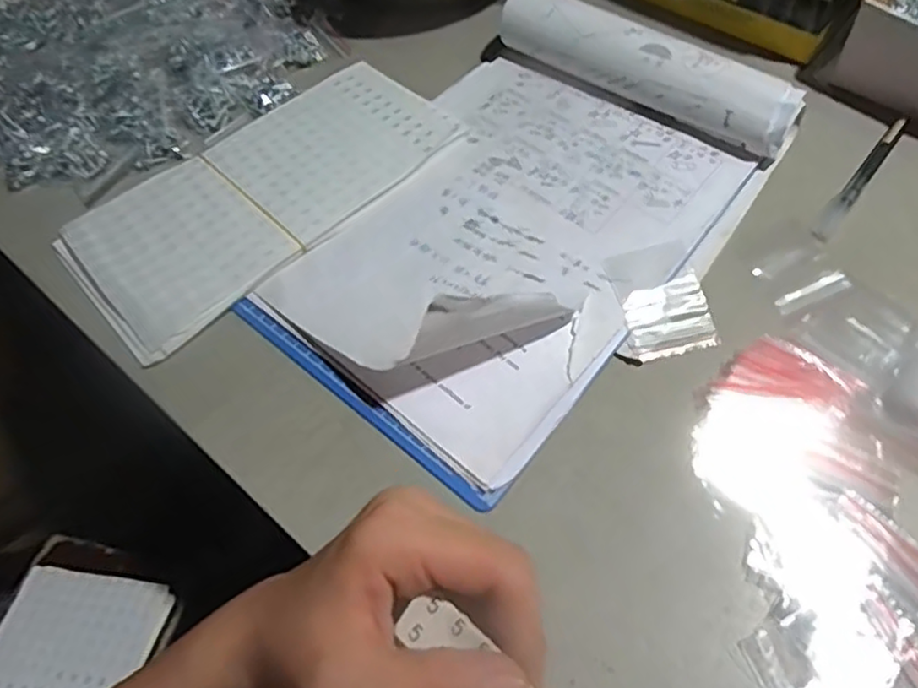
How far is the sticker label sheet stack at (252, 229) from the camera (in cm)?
43.3
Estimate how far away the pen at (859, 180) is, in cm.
43.9
